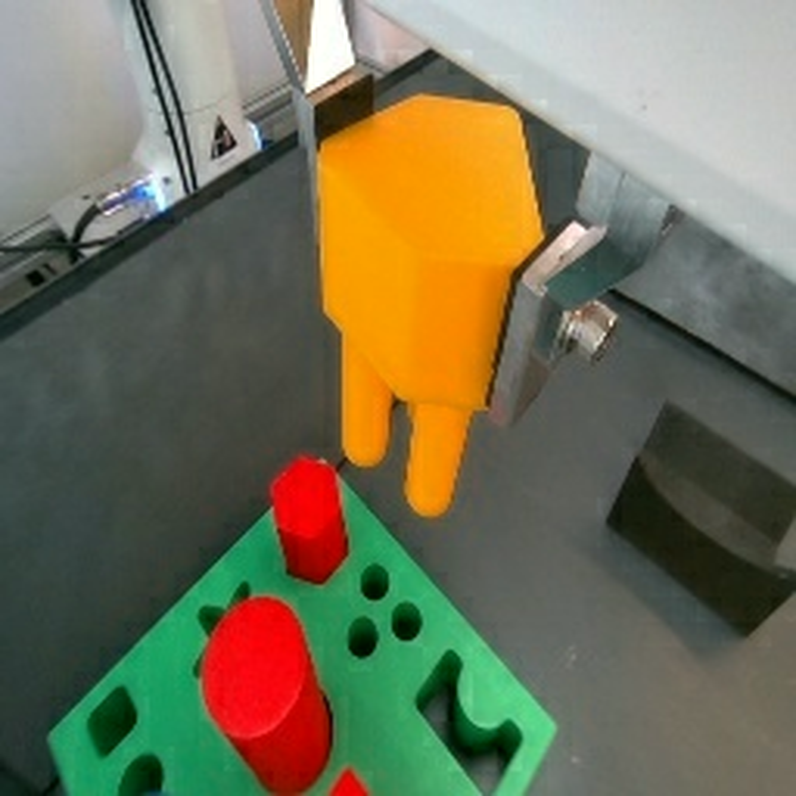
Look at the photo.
> In the real world, how wide is the block at <312, 527>? No need to be exact.
The block at <312, 527>: about 4 centimeters.
> How far does the block at <312, 527> lie from the point of view of this shot? No need to be exact.
32 centimeters or so.
